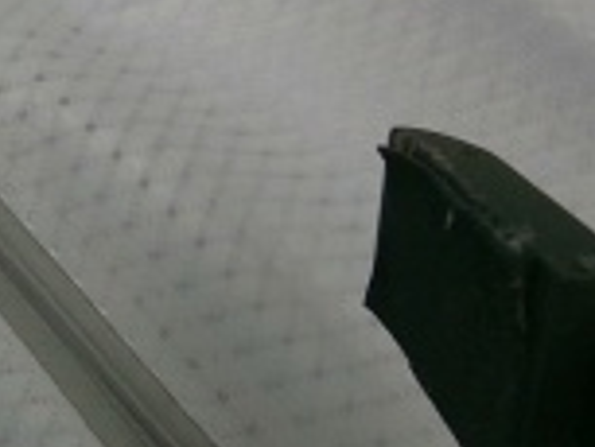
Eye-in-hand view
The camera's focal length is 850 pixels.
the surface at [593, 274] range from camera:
7.6 cm.
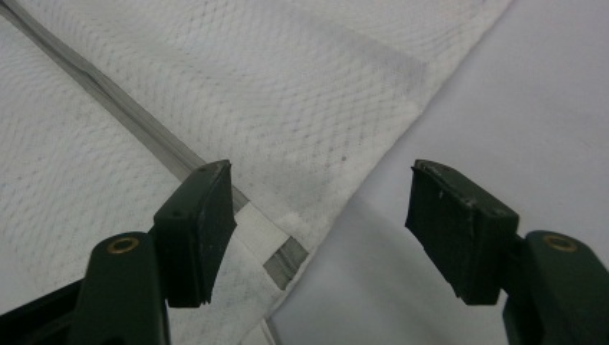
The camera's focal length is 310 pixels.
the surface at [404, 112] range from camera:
15.1 cm.
